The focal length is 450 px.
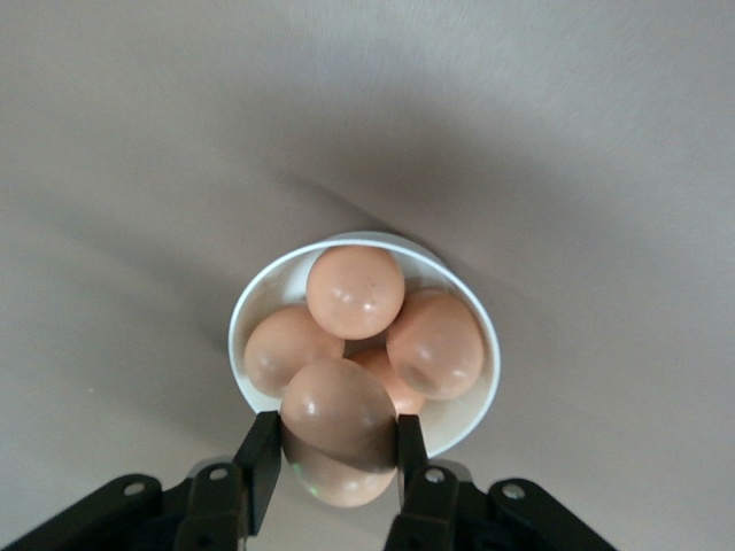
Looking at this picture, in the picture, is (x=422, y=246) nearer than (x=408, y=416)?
No

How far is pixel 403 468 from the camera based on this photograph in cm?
12.5

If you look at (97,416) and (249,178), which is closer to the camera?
(249,178)

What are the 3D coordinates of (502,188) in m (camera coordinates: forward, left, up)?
(0.200, -0.060, 0.040)

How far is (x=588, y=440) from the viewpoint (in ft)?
0.837

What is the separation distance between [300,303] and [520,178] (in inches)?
4.55

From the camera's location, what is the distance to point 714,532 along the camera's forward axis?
0.275 meters

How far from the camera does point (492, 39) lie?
0.578ft

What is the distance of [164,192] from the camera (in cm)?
21.8

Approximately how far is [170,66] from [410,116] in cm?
10.8

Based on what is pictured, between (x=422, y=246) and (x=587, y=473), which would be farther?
(x=587, y=473)

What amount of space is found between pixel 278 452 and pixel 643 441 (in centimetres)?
21.4

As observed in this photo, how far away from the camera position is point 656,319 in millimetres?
219

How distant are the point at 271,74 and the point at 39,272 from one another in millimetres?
175

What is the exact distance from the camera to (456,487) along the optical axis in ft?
0.369

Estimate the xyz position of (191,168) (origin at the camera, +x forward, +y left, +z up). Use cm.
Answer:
(21.1, 8.6, 5.2)

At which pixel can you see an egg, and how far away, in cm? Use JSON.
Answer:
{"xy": [337, 429], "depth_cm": 14.7}

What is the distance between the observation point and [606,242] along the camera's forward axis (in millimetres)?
205
